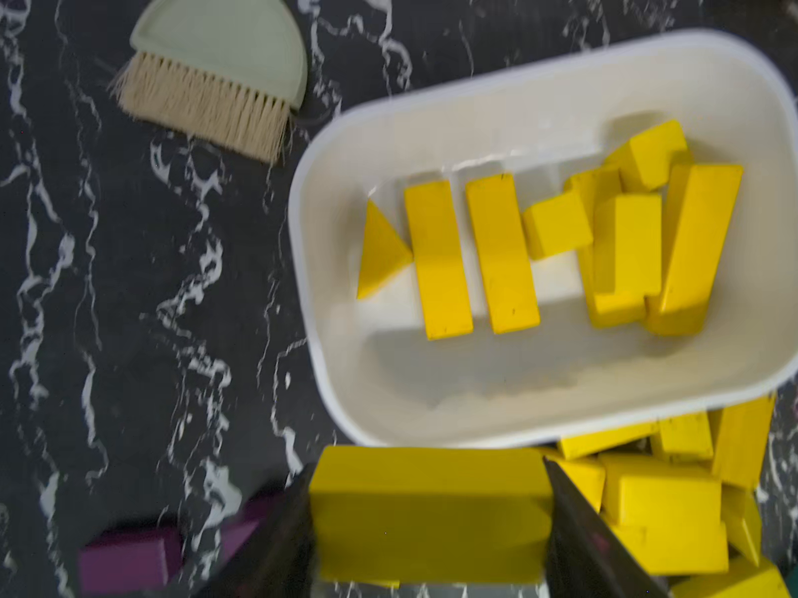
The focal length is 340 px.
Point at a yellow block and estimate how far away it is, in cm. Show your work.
Position in the image: (431, 529)
Opposite edges: (311, 516), (552, 518)
Size in pixels = √((552 − 311)² + (518 − 516)²) = 241 px
Real size ≈ 5.6 cm
Depth = focal length × real size / size in pixels = 340 × 5.6 / 241 = 7.9 cm
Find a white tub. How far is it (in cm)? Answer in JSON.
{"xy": [533, 387], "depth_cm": 20.8}
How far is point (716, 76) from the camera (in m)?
0.158
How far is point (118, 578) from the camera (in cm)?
21.8
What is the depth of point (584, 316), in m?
0.218
